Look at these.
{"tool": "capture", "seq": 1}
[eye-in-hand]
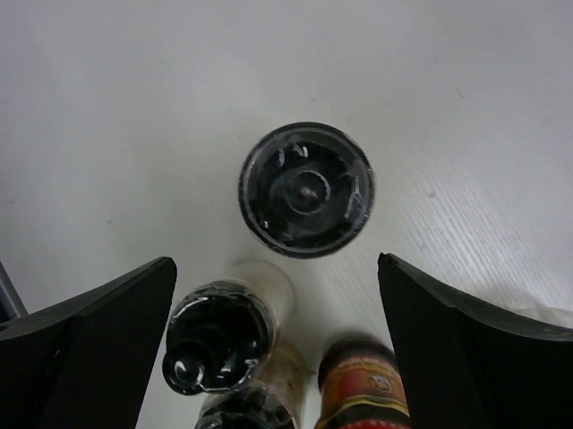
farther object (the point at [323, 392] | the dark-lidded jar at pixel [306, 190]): the point at [323, 392]
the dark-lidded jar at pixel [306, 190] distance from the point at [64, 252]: 27 cm
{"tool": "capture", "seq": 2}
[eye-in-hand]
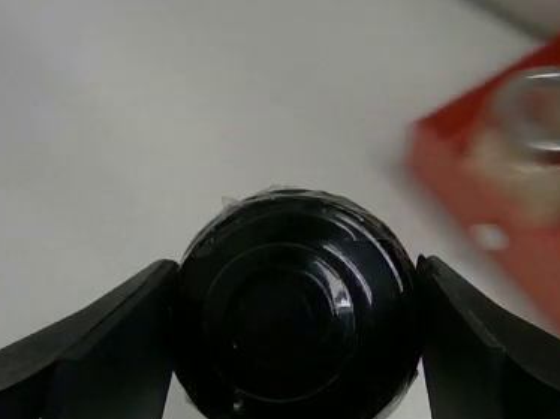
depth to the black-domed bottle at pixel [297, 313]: 13 cm
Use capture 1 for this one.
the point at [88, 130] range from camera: 31 cm
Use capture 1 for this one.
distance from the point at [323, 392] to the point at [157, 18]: 33 cm
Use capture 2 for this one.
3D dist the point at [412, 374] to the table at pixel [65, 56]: 49 cm
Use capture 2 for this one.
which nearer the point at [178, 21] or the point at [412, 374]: the point at [412, 374]
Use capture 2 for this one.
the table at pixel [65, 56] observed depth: 53 cm
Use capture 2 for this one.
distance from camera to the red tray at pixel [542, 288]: 38 cm
